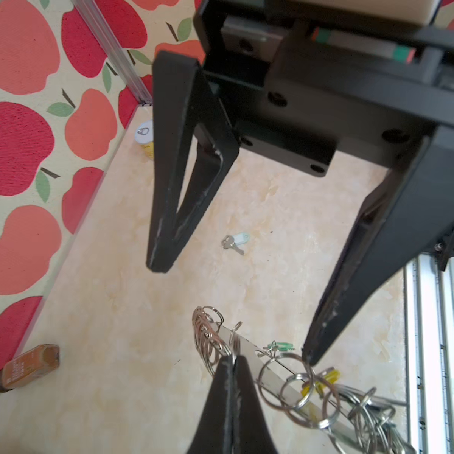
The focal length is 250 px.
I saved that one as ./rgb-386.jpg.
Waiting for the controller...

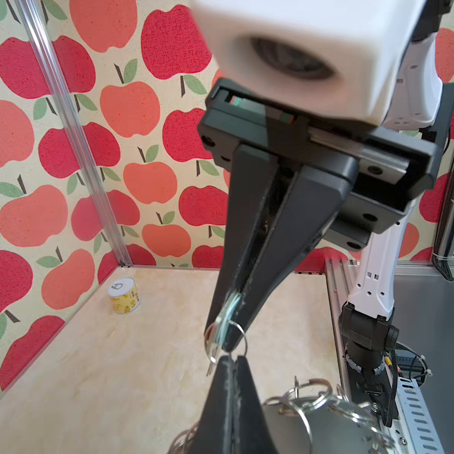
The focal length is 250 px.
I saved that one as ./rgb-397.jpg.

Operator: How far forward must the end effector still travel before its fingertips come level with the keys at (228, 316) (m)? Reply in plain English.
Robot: 0.015 metres or so.
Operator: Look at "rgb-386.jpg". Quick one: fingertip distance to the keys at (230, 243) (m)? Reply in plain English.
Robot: Around 0.419 metres, I'd say.
